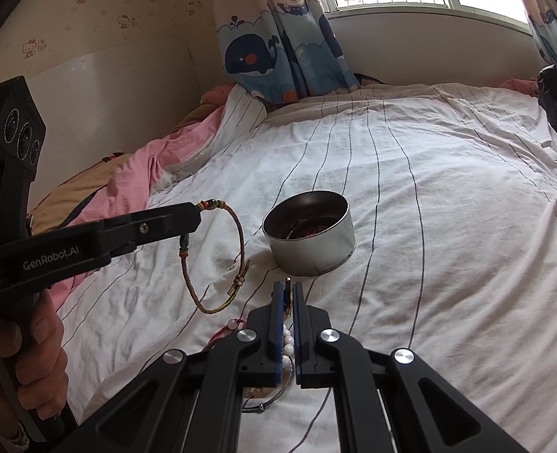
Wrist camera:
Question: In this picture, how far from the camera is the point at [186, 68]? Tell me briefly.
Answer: Around 102.5 centimeters.

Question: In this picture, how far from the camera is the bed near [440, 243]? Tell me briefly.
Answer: Around 19.3 centimeters.

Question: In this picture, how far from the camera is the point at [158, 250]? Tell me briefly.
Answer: Around 34.6 centimeters.

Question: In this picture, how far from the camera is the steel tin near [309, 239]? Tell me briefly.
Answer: Around 21.7 centimeters.

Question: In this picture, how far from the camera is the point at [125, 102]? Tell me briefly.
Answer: Around 75.9 centimeters.

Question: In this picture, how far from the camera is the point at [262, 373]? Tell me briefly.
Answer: Around 6.4 centimeters.

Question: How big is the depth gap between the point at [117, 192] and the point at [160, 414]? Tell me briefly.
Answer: Close to 38.0 centimeters.

